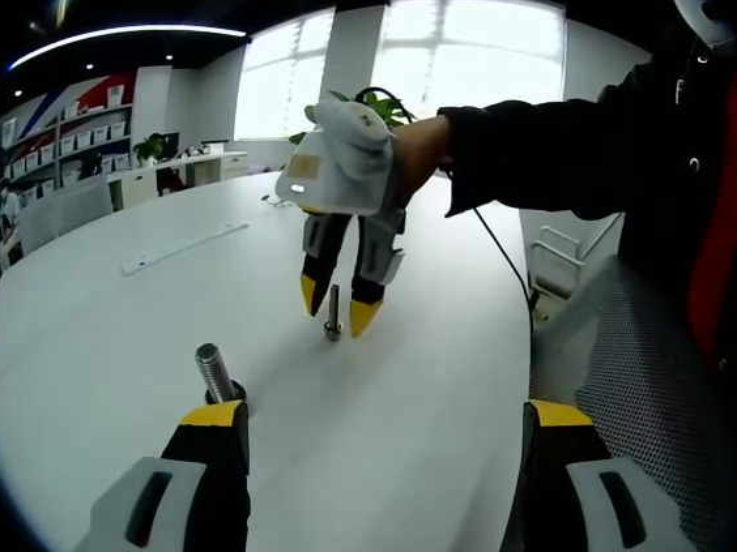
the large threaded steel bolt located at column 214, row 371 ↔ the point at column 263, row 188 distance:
90 cm
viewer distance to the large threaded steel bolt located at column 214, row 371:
16 cm
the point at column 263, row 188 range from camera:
92 cm
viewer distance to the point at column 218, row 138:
361 cm
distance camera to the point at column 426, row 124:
22 cm
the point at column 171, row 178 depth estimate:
271 cm
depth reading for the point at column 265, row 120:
310 cm
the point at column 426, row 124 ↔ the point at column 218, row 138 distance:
470 cm
